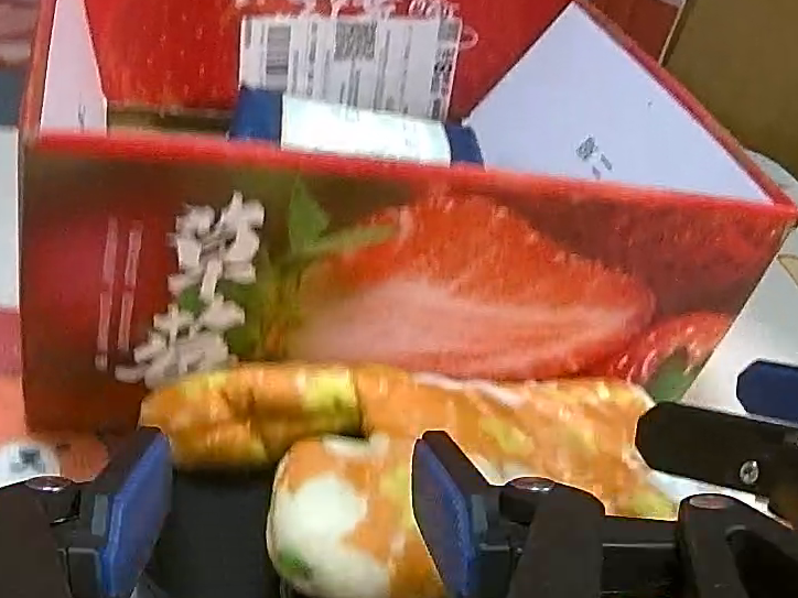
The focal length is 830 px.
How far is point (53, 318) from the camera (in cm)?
25.1
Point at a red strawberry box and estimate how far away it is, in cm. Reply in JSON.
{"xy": [611, 236], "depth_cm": 26.8}
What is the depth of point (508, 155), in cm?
44.1
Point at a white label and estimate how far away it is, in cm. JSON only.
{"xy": [397, 66], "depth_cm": 44.7}
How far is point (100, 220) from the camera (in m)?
0.230
